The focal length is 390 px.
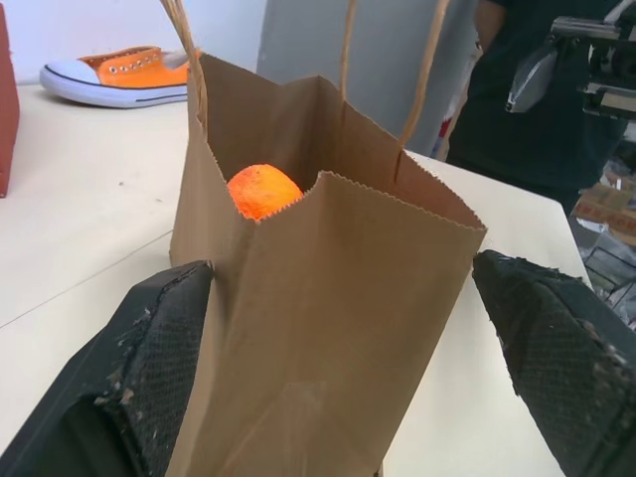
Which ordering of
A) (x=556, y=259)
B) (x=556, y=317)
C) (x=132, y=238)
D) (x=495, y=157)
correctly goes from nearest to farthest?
(x=556, y=317), (x=132, y=238), (x=556, y=259), (x=495, y=157)

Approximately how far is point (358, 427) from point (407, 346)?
42mm

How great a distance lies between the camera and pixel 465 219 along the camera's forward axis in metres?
0.12

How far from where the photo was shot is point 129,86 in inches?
22.00

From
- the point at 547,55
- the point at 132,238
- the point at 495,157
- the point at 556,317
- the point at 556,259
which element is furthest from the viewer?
the point at 495,157

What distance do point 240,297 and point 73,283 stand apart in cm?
22.3

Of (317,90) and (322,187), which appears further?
(317,90)

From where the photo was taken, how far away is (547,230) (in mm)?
549

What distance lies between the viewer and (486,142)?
2.951 feet

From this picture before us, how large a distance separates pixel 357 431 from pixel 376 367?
1.30 inches

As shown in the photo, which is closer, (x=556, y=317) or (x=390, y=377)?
(x=556, y=317)

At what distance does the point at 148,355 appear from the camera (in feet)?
0.21

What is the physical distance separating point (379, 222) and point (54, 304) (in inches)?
9.12

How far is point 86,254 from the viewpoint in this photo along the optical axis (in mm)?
289

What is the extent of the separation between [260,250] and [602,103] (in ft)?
0.74

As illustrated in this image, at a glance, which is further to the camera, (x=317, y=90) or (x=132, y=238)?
(x=132, y=238)

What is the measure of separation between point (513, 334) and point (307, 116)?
19.8 centimetres

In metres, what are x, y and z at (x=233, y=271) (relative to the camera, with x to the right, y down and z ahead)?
(-0.020, 0.007, 0.094)

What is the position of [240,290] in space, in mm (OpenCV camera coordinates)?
(-18, 12, 94)

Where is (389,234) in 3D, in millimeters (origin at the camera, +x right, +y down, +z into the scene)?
(19, -2, 108)

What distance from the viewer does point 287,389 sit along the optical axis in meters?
0.13

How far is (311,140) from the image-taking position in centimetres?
25.1

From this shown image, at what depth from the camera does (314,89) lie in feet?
0.79
